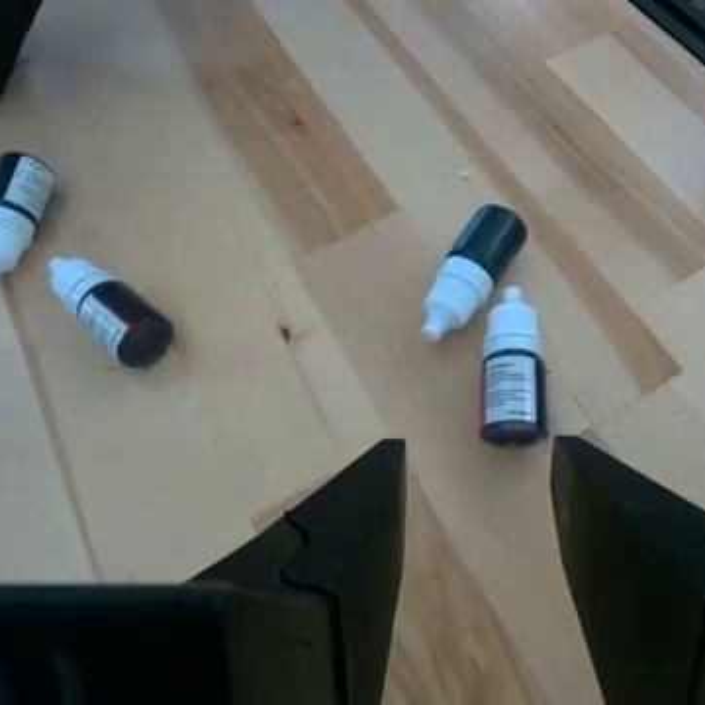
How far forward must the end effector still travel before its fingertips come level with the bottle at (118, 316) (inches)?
Around 3.3 inches to go.
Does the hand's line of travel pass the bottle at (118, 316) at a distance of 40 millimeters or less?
nope
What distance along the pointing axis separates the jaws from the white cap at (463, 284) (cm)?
Around 9.1 centimeters forward.
